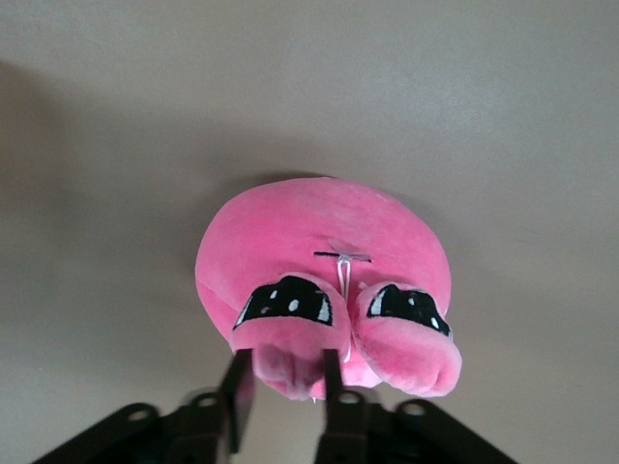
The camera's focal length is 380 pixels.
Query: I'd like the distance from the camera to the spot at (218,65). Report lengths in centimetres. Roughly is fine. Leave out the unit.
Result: 30
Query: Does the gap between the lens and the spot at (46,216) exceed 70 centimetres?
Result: No.
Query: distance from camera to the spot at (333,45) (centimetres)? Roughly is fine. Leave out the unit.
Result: 29
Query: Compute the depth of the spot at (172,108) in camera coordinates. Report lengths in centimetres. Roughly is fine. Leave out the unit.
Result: 31
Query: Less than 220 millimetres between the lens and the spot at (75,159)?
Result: No.
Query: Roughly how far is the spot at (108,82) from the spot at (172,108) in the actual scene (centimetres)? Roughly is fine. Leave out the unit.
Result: 6
